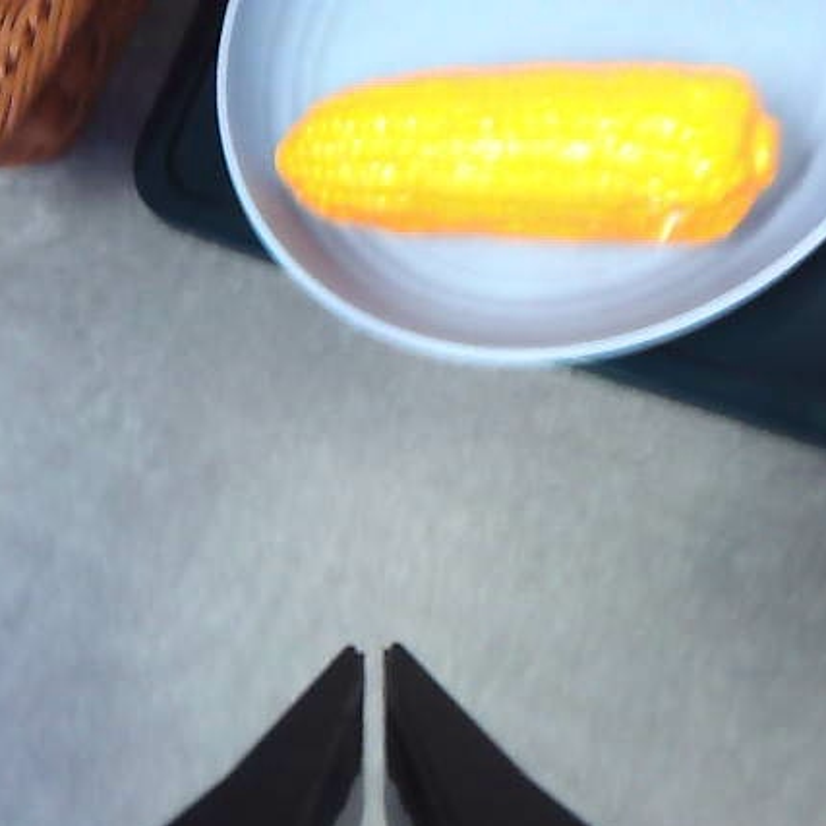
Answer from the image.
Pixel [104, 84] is 0.0 centimeters above the table.
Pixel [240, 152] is 3.4 centimeters above the table.
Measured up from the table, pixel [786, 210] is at 1.9 centimeters.
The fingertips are 13.4 centimeters off the table.
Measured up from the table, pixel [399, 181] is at 4.3 centimeters.
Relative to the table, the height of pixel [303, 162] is 4.0 centimeters.
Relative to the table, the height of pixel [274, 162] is 2.6 centimeters.
